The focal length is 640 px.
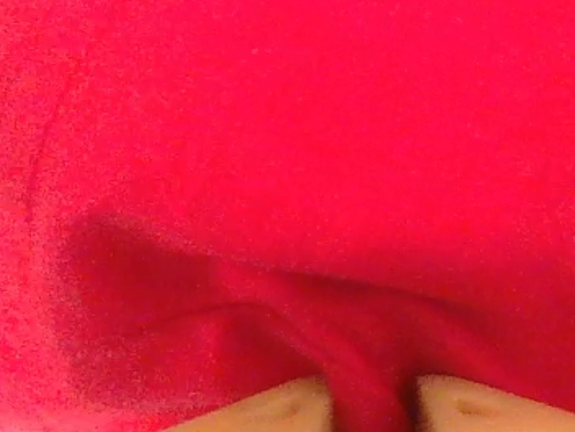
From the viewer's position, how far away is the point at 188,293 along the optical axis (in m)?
0.092

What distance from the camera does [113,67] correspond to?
8.7cm

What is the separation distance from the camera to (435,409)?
0.078m

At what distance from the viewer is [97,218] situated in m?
0.089

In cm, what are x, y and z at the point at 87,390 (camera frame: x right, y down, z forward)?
(-2.8, 2.5, 9.7)

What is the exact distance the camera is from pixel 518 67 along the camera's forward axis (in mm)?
80

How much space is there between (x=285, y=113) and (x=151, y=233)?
2.4cm

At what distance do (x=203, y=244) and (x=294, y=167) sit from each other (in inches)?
0.64

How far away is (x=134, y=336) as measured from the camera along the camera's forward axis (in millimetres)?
94

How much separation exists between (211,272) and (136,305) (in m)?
0.012

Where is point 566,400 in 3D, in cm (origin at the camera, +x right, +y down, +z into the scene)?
(4.0, 2.7, 9.0)

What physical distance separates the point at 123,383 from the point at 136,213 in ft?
0.083

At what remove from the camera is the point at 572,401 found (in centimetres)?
9.0

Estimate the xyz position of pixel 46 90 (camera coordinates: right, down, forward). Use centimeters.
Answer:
(-3.2, -1.7, 8.9)

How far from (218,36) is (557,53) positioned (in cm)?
4.5

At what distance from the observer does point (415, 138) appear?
84 millimetres

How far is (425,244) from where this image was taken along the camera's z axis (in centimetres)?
8.5

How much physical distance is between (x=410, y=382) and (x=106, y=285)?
4.4 cm
